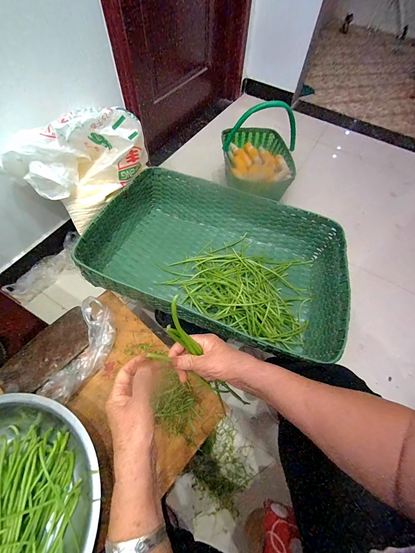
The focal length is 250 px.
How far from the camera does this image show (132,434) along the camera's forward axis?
264 mm

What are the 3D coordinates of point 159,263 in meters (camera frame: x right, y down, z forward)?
(-0.143, -0.039, 0.730)

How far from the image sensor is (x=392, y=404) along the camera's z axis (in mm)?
301

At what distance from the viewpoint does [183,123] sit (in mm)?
1380

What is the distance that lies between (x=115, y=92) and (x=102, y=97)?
5.1cm

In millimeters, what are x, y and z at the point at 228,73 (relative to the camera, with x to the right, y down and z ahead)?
(123, -1178, 1422)

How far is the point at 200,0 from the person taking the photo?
1046 millimetres

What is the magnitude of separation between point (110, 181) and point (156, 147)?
654mm

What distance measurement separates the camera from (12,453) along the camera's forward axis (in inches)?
17.23

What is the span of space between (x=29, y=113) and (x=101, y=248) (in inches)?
20.01

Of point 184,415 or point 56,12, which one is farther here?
point 56,12

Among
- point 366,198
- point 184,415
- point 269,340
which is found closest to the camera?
point 184,415

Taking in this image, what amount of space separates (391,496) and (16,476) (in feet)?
1.828

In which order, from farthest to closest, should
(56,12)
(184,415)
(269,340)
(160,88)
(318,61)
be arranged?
1. (318,61)
2. (160,88)
3. (56,12)
4. (269,340)
5. (184,415)

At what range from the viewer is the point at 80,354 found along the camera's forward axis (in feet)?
1.794

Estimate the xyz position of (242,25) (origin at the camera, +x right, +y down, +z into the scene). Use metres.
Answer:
(0.184, -1.306, 1.280)

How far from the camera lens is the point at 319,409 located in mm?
299

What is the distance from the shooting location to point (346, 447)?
0.288 m

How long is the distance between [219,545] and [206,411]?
0.353m

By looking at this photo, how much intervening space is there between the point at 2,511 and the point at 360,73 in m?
2.659

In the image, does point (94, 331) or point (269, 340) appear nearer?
point (94, 331)

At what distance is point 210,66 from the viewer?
130.3cm

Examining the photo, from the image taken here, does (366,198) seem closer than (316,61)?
Yes
